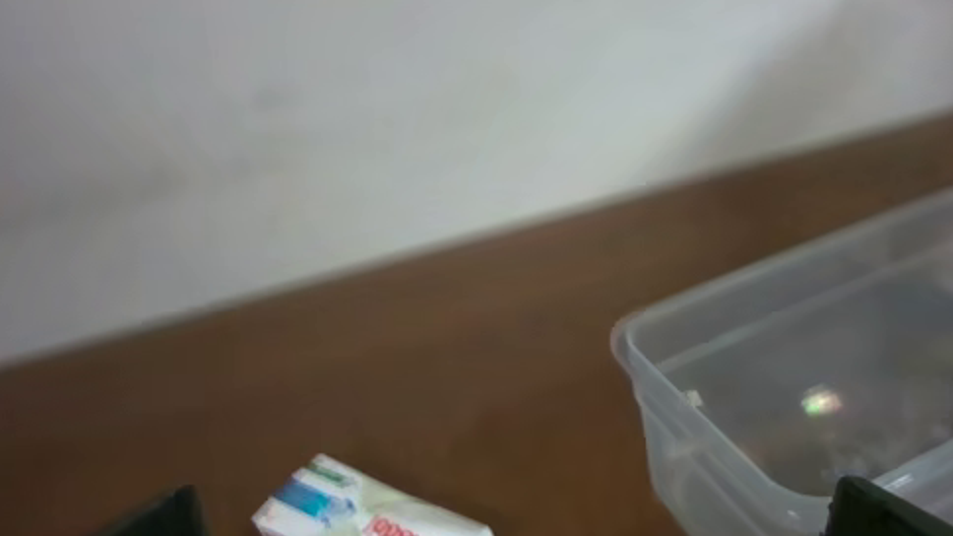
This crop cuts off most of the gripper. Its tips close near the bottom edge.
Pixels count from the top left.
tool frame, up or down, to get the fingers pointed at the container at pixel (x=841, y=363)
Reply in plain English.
For pointing at the container at pixel (x=841, y=363), the required vertical shift in the gripper's frame is down.
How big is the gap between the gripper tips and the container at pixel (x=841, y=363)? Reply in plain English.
Distance from the claw tips to the container at pixel (x=841, y=363) is estimated at 0.336 meters.
